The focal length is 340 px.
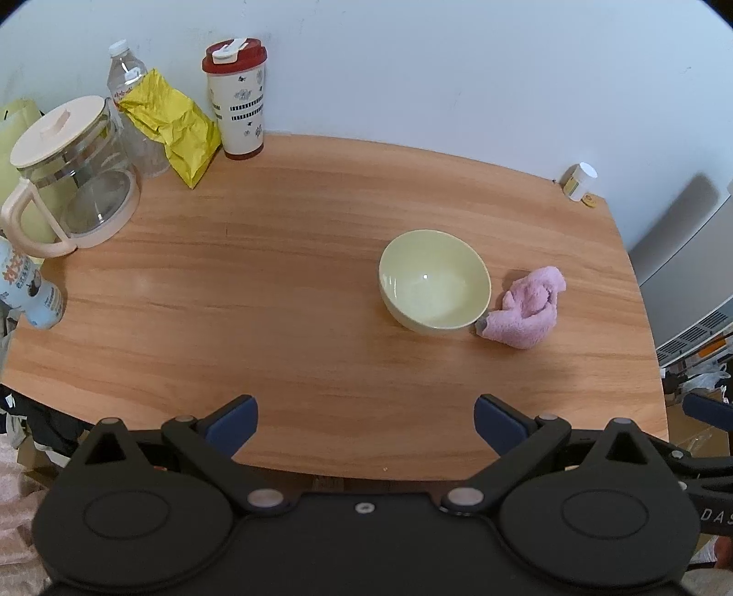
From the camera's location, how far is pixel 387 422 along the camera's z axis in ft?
1.071

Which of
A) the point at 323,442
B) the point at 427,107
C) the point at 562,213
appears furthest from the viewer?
the point at 562,213

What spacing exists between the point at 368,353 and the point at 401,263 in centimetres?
9.9

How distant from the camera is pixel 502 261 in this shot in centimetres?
43.5

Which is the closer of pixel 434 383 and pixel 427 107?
pixel 434 383

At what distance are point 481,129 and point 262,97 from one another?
1.117 feet

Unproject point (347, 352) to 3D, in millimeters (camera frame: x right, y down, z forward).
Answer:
(-22, 38, 354)

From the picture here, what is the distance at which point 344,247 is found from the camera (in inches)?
16.20

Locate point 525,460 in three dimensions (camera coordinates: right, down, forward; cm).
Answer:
(3.7, 3.4, 7.0)

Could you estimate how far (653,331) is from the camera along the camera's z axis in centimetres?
56.1

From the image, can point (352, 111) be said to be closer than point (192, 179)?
No

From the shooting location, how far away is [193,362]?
12.86 inches

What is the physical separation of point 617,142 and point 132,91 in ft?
2.490

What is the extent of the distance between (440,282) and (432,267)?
1.8 cm

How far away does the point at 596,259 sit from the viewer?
468mm

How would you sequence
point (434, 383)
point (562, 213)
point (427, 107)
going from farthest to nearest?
point (562, 213), point (427, 107), point (434, 383)

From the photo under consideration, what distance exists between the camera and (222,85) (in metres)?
0.340

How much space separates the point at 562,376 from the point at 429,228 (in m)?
0.257

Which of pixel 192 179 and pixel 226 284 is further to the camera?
pixel 192 179

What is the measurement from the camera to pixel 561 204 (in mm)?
516

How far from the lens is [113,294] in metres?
0.345

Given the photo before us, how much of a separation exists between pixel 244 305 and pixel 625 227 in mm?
786

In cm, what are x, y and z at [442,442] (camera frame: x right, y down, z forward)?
(7.3, 12.8, 32.3)
